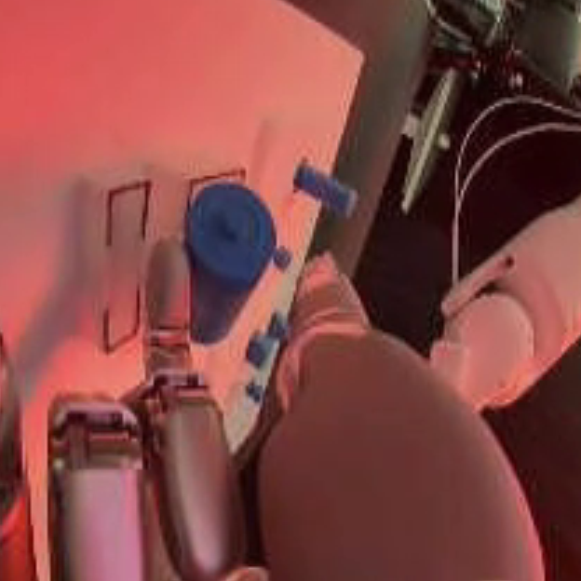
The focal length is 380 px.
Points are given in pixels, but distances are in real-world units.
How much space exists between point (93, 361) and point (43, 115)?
8.8 cm

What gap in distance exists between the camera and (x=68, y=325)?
0.128 meters

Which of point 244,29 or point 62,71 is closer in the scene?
point 62,71

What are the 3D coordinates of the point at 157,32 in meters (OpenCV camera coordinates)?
(-0.044, -0.075, 0.119)

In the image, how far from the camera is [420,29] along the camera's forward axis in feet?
1.646

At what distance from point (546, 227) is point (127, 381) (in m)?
0.425

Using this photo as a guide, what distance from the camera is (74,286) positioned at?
0.408ft

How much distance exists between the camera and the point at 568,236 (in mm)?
360

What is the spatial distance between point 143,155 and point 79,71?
41 millimetres

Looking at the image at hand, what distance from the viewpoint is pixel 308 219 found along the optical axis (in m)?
0.347

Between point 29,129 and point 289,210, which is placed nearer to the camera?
point 29,129

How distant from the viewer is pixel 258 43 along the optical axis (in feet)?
0.578

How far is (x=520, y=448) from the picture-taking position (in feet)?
4.836

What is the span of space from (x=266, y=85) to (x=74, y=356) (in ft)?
0.483

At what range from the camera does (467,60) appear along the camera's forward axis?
0.587 metres

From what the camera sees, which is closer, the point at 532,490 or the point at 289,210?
the point at 289,210

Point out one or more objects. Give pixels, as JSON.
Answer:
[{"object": "short cylinder", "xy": [227, 233]}]

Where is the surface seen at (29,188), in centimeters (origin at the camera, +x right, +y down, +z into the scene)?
(-7.7, -2.7, 9.5)
